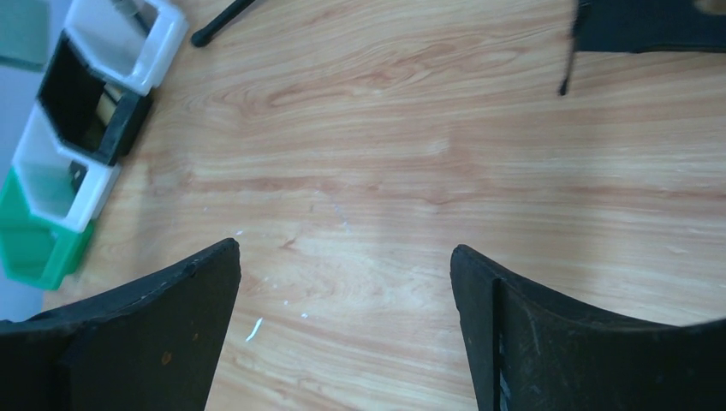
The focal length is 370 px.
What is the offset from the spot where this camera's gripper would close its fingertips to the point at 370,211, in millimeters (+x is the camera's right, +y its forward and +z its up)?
(16, 177, 11)

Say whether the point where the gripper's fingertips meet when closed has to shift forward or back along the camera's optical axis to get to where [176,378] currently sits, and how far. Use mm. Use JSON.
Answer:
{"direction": "back", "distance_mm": 52}

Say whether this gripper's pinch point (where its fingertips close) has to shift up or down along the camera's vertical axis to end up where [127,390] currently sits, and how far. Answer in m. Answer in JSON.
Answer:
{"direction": "down", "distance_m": 0.022}

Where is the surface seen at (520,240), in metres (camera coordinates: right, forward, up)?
(0.114, 0.261, -0.026)

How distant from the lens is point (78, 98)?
0.591 m

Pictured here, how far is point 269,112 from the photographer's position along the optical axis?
0.406m

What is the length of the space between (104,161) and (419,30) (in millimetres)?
473

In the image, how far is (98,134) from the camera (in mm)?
574

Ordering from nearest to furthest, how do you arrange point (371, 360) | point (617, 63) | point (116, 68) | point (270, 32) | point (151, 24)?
1. point (617, 63)
2. point (371, 360)
3. point (270, 32)
4. point (116, 68)
5. point (151, 24)

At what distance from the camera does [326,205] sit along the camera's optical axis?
35.2 centimetres

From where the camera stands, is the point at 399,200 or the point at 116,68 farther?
the point at 116,68

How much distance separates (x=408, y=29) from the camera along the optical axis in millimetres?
325

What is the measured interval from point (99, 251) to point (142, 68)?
300 millimetres

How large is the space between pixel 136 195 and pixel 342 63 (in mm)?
377

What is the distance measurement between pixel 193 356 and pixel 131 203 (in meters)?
0.523

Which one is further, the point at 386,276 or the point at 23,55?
the point at 23,55

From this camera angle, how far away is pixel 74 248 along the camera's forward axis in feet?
1.876

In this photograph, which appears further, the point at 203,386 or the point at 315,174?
the point at 315,174

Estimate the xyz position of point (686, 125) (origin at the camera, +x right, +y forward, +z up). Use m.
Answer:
(0.197, 0.219, 0.047)

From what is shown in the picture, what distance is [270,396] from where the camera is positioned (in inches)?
14.44

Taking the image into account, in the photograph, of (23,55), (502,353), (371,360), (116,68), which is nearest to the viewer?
(502,353)

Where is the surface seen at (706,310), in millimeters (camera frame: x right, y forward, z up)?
(197, 206, -61)

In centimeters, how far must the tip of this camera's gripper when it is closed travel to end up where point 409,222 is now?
16.4

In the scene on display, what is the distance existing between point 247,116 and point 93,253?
15.26 inches

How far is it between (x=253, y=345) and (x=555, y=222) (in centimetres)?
31.2

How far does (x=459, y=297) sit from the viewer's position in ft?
0.445

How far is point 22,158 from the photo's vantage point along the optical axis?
23.11 inches
